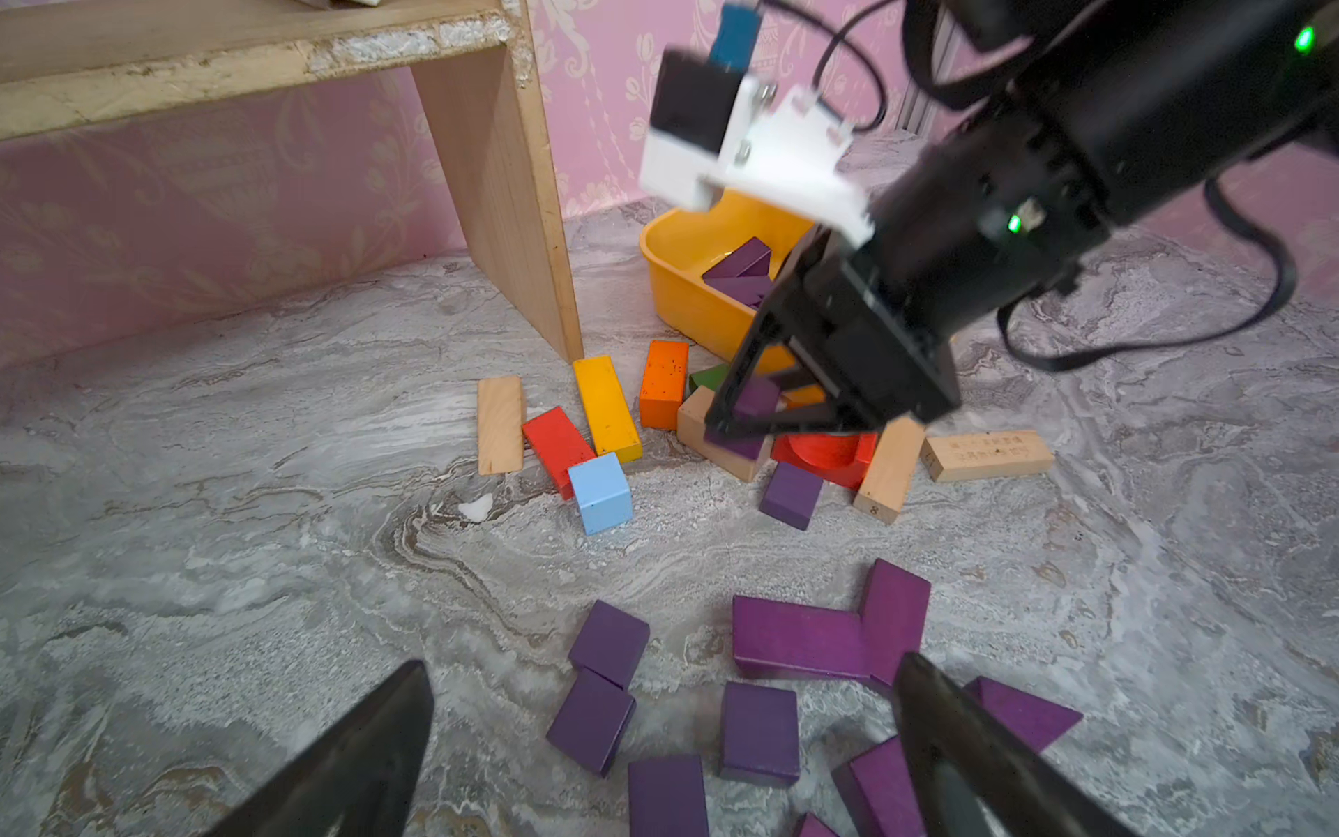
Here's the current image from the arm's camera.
Suppose a person claims the red block located at (551,431) is closer to the lens than the purple cube located at (760,713). Is that person right or wrong?
1) right 2) wrong

2)

A horizontal line sweeps down the photo from the top edge. Which of the green block located at (699,379) or the purple cube located at (760,713) does it touch first?
1) the green block 2) the purple cube

1)

Moving the center of a region of interest from the purple cube located at (760,713) over to the red block located at (551,431), is the horizontal move to the right or left?
1) left 2) right

1)

If the true camera distance of the purple cube located at (760,713) were mistakenly recorded as the distance of the green block located at (699,379), would the recorded value for the green block located at (699,379) be too low or too high?
1) too high 2) too low

2)

Which direction, right or left from the camera's perspective, does the red block located at (551,431) travel if someone pushes it directly away from the purple cube located at (760,713)?
1) left 2) right

1)

